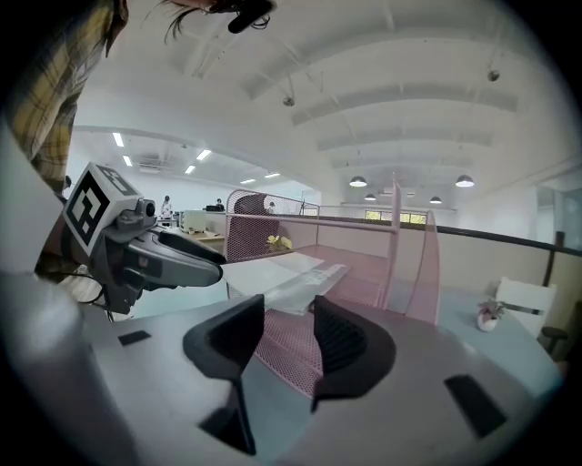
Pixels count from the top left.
In this photo, of the surface at 251,228 and the notebook @ 274,274, the more distant one is the surface at 251,228.
The distance from the camera to the surface at 205,122 exceeds that to the surface at 256,304 by one hundred seventy-five centimetres.
The surface at 229,306 appears at a camera distance of seven centimetres.
The distance between the lens and the surface at 392,229 is seven centimetres.
Measured from the camera, the farther of the surface at 398,124 and the surface at 271,203 is the surface at 398,124.
